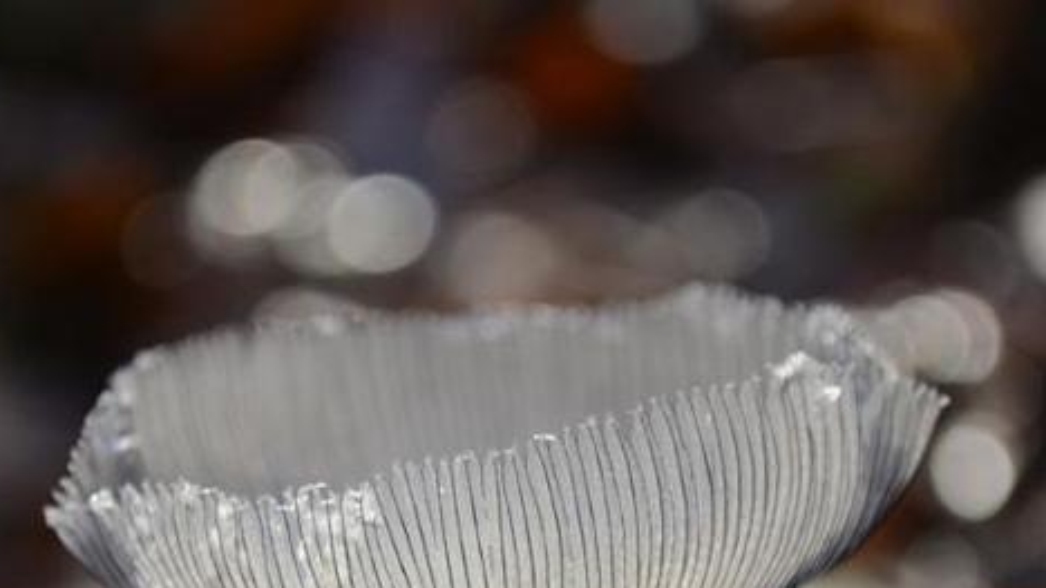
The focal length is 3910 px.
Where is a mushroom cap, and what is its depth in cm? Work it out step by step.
Position in the image: (490, 481)
Endpoints: (48, 522), (926, 434)
Span in pixels = √((926 - 48)² + (522 - 434)²) = 882 px
Real span ≈ 3.4 cm
Distance = focal length × real span / span in pixels = 3910 × 3.4 / 882 = 15.1 cm
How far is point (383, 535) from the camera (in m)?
0.145
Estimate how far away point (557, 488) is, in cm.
14.4
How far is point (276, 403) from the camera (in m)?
0.176
